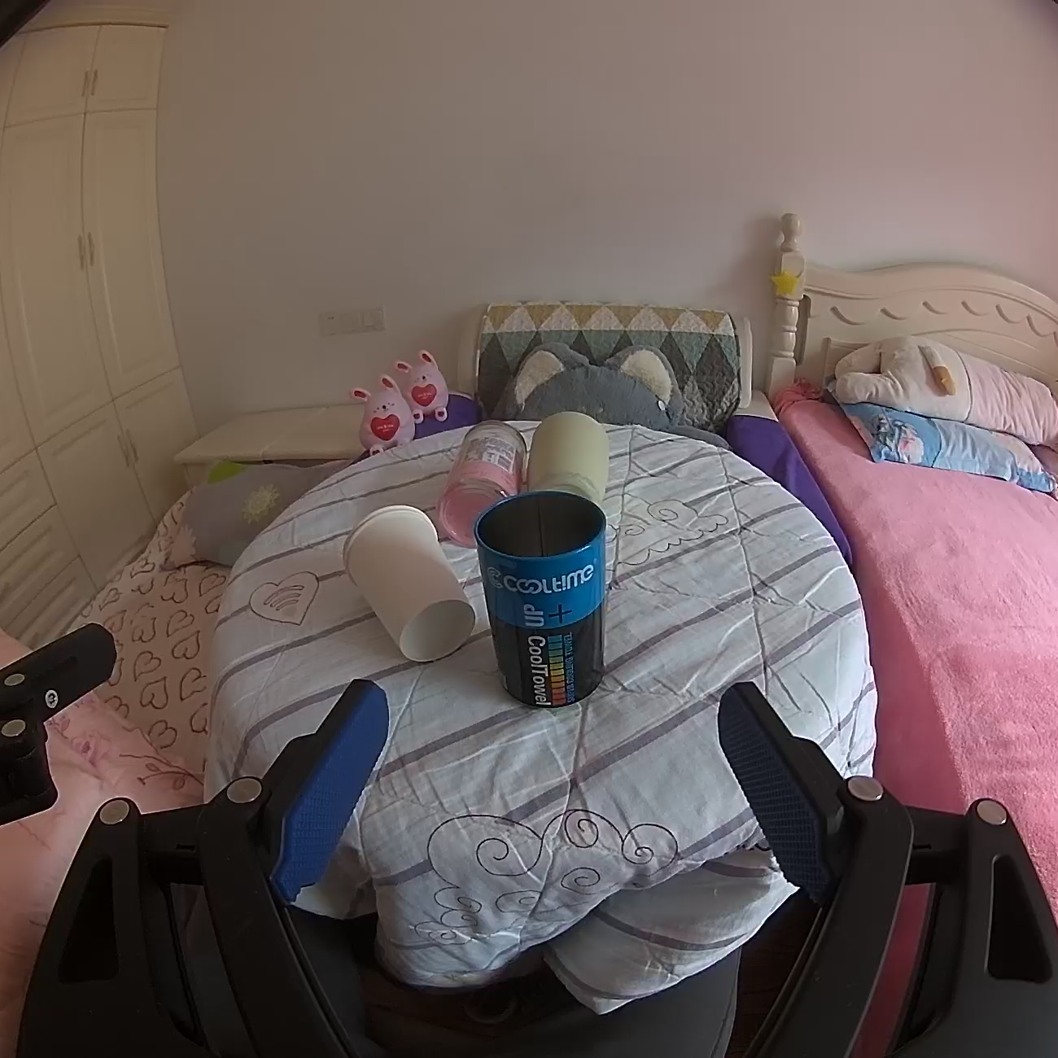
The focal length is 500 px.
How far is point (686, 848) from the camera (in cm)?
21.9
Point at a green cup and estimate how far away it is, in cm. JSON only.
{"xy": [569, 465], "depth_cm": 42.2}
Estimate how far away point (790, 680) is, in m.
0.29
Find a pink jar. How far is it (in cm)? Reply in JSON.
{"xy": [483, 481], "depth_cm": 40.0}
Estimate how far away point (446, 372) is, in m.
1.47
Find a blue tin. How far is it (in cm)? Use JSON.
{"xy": [544, 599], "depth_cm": 23.8}
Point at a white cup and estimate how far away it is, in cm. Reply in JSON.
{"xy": [410, 583], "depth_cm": 30.3}
